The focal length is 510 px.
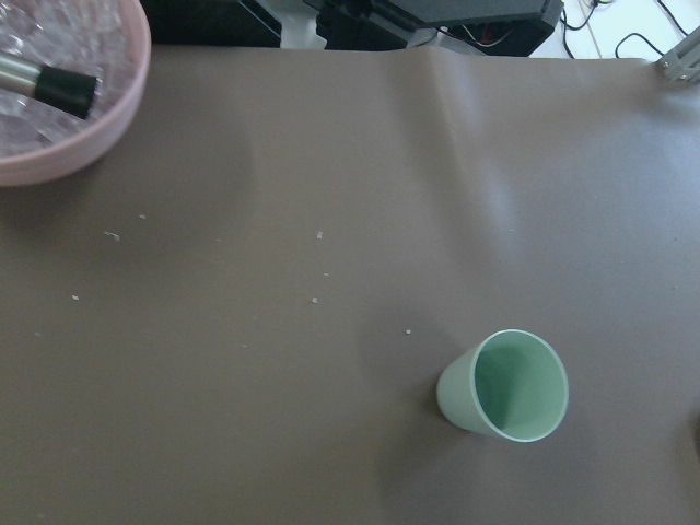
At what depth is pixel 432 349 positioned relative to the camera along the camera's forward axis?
439mm

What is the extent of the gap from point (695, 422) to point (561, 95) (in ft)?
1.21

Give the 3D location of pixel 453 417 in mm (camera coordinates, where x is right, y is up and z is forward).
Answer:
(82, -121, 404)

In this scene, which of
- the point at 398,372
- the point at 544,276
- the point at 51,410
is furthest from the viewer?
the point at 544,276

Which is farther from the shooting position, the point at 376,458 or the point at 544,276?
the point at 544,276

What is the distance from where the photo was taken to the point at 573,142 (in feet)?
1.84

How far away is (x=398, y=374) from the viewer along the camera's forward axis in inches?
16.70

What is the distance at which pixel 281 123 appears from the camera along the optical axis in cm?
47.6

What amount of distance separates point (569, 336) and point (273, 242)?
0.29 m

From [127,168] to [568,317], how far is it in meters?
0.42

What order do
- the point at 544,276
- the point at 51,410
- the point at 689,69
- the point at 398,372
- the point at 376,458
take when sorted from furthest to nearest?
the point at 689,69
the point at 544,276
the point at 398,372
the point at 376,458
the point at 51,410

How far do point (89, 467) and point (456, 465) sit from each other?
27.3cm

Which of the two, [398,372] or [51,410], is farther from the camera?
[398,372]

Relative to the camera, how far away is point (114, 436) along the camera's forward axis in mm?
357

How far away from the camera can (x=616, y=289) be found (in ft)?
1.67

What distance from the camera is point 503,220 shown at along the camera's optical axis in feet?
1.65

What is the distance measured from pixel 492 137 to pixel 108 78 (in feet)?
1.20

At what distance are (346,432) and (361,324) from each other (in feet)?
0.29

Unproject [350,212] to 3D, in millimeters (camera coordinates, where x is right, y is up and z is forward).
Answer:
(0, 48, 463)

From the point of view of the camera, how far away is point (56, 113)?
0.37 m

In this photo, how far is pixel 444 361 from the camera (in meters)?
0.44

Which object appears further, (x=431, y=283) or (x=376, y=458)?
(x=431, y=283)

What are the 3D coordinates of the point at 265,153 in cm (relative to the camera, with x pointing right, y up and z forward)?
(-7.7, 10.1, 46.1)
